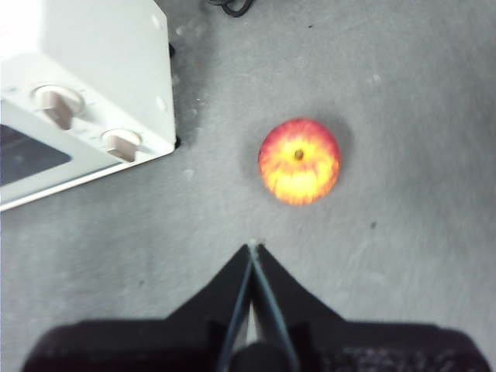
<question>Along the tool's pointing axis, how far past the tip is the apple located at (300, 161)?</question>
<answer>16.8 cm</answer>
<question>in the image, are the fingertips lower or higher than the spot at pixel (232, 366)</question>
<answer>Higher</answer>
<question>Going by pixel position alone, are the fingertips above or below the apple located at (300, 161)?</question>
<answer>Below</answer>
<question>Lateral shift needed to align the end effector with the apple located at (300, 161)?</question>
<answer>Right by 4.0 cm</answer>
